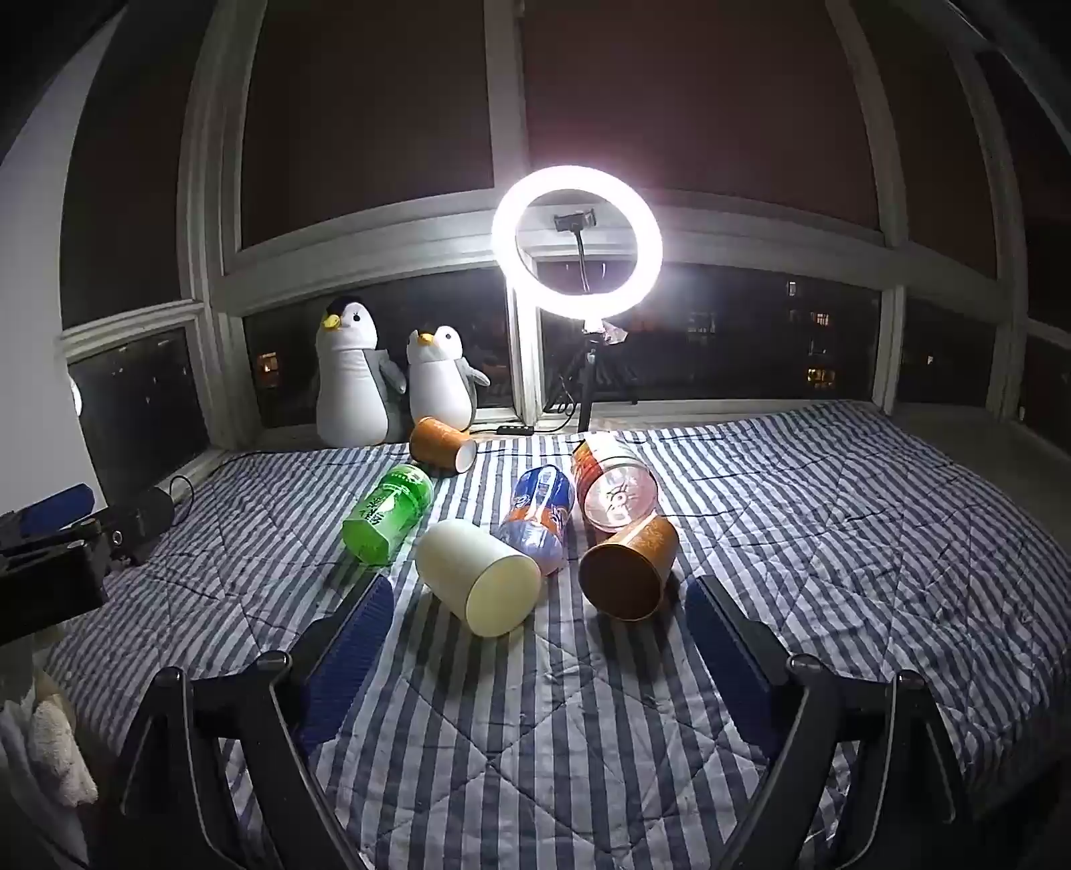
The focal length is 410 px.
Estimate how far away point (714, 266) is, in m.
0.706
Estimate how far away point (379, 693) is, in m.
0.258
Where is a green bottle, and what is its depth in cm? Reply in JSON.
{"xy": [377, 524], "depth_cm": 39.2}
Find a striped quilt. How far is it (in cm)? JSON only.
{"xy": [582, 738], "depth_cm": 22.4}
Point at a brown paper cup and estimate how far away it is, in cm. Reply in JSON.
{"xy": [436, 442], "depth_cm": 58.4}
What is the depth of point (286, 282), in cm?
67.0
